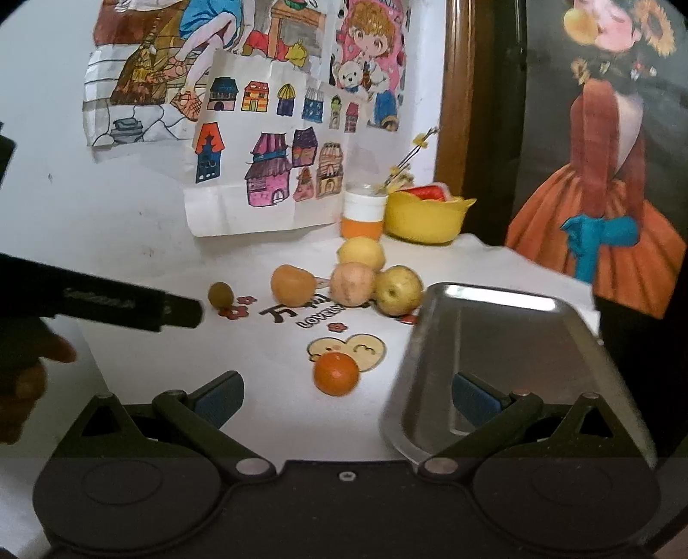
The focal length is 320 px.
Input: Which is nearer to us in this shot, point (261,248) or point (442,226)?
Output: Point (261,248).
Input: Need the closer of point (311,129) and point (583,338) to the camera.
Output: Point (583,338).
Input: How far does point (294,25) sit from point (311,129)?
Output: 18.8 cm.
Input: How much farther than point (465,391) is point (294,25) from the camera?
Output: 25.0 cm.
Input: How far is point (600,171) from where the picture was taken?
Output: 64.5 cm.
